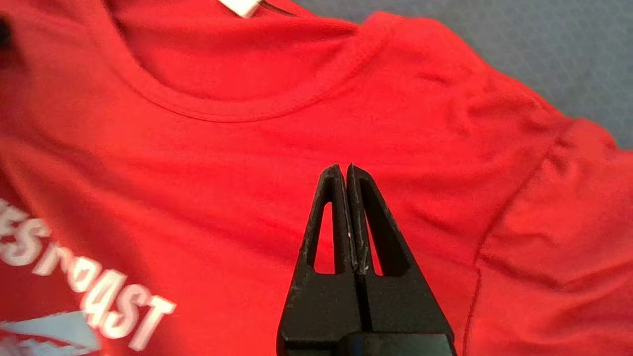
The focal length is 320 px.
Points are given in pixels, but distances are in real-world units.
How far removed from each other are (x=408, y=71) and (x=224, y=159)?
4.66 inches

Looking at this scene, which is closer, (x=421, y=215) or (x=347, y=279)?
(x=347, y=279)

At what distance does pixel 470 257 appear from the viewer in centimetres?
17.0

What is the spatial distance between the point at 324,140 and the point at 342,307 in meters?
0.124

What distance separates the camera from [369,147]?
0.594 ft

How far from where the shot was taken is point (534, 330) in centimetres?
15.7

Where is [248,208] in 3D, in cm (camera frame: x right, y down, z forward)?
(-4.1, 1.7, 18.4)

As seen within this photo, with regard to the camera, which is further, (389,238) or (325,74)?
(325,74)

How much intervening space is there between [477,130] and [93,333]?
0.236 m

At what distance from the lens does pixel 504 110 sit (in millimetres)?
173

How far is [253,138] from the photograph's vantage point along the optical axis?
0.621 feet

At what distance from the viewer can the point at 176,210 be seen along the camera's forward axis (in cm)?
18.6

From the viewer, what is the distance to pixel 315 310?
71mm

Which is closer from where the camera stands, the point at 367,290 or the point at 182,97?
the point at 367,290

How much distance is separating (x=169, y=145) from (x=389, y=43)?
0.467 ft

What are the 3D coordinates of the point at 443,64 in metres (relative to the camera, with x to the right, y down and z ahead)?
(0.071, -0.065, 0.179)

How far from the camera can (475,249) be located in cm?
17.0

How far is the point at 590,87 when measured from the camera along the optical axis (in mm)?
175

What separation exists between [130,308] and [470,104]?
0.718ft

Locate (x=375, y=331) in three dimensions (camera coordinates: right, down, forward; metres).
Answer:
(0.012, 0.032, 0.067)

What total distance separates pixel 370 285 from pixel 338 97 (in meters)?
0.132
